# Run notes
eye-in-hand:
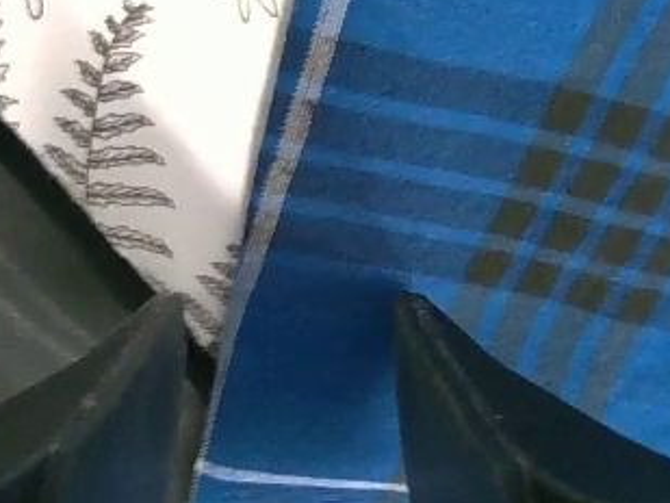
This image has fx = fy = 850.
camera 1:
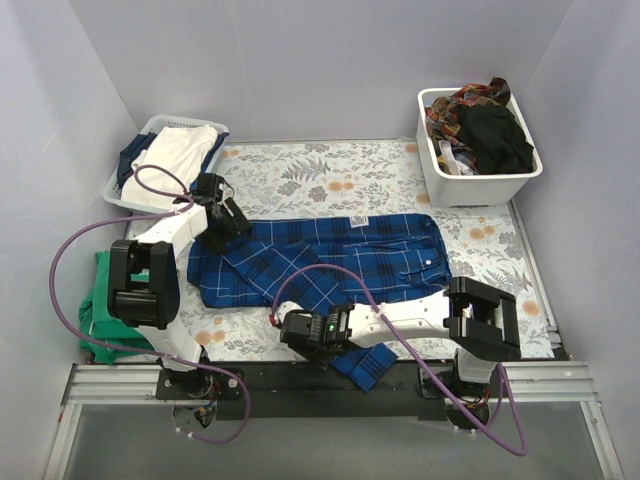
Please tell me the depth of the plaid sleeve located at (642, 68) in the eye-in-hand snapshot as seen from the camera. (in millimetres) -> 128 mm.
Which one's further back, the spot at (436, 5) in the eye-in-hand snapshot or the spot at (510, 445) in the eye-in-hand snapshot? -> The spot at (436, 5) in the eye-in-hand snapshot.
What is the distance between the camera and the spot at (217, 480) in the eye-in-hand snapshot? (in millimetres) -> 156 mm.
